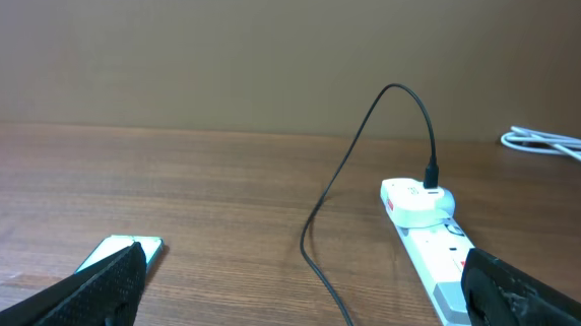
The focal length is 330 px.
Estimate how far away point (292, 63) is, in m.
0.60
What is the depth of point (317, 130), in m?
0.65
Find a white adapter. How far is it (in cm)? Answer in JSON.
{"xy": [420, 207], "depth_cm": 34.8}
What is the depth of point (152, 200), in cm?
44.4
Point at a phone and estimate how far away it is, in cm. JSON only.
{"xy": [106, 246], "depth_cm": 35.0}
